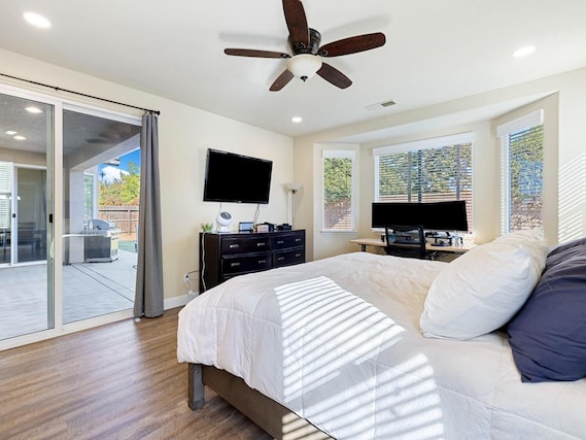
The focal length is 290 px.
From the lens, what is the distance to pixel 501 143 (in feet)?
12.2

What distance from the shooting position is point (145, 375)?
210 cm

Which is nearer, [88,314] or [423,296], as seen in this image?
[423,296]

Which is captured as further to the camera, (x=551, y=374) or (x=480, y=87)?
(x=480, y=87)

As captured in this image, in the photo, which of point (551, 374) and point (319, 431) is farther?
point (319, 431)

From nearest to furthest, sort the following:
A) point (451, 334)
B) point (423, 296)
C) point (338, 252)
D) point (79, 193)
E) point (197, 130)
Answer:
point (451, 334) < point (423, 296) < point (79, 193) < point (197, 130) < point (338, 252)

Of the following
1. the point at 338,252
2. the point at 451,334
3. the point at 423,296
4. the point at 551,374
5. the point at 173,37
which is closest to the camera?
the point at 551,374

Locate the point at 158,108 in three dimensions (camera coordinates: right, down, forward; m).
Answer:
(-1.64, -1.35, 3.49)

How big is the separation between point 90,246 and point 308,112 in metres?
3.22

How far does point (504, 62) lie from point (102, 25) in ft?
11.2

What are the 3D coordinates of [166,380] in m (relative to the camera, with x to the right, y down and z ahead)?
(-0.90, 1.14, 2.04)

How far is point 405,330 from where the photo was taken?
1078 mm

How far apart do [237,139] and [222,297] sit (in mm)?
3263

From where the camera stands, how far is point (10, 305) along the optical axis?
3.11 m

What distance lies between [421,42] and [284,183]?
313cm

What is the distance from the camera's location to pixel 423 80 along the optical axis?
3034 mm

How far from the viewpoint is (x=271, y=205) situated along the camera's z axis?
491cm

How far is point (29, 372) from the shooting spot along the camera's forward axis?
7.03ft

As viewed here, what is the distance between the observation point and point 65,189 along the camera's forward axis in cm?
293

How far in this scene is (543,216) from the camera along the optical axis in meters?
3.08

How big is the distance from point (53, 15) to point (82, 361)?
2611 mm

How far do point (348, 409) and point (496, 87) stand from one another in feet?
12.0

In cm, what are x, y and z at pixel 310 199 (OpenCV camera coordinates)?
(31, -36, 508)
